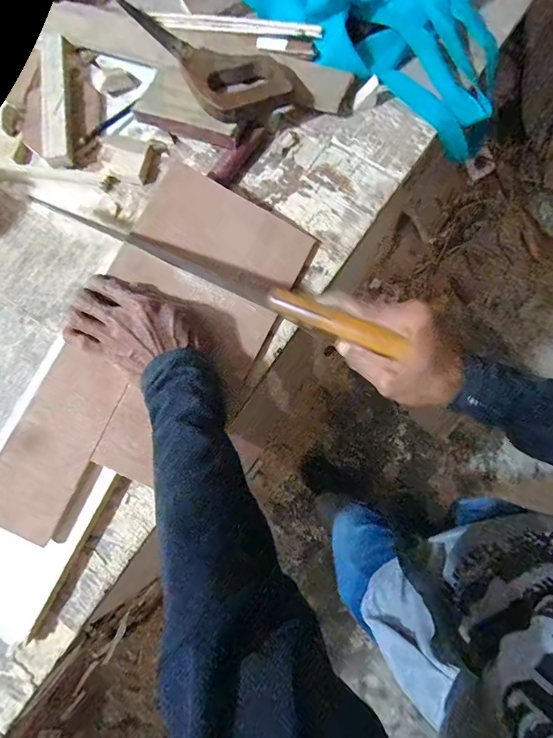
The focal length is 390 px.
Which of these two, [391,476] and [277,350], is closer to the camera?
[277,350]

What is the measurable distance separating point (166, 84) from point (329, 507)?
1101 millimetres

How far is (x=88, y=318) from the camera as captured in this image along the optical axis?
1.223ft

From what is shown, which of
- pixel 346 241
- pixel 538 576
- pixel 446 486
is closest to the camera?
pixel 538 576

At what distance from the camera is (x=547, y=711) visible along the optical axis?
0.193 m

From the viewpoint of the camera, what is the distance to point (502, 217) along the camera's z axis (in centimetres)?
123.7

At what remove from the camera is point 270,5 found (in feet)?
1.591

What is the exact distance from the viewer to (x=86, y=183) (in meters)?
0.479

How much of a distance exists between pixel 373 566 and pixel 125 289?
0.498 metres

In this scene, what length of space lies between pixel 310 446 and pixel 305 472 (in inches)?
3.23

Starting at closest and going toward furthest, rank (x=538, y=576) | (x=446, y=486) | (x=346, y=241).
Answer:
(x=538, y=576)
(x=346, y=241)
(x=446, y=486)

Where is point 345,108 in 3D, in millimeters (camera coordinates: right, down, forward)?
(85, -318, 476)

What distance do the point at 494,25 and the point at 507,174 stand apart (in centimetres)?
45.6

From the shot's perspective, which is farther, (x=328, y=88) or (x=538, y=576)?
(x=328, y=88)

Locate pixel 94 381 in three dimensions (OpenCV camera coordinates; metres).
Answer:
(-0.184, 0.012, 0.394)

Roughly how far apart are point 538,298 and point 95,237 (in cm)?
128.8

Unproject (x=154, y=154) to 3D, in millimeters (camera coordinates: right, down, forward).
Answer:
(-152, -267, 486)

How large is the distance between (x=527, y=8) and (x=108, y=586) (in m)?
1.668

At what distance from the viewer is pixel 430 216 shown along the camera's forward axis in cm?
126.8

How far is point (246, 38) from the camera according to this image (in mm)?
485

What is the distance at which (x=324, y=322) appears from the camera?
33.6cm

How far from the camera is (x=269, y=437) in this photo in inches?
47.30
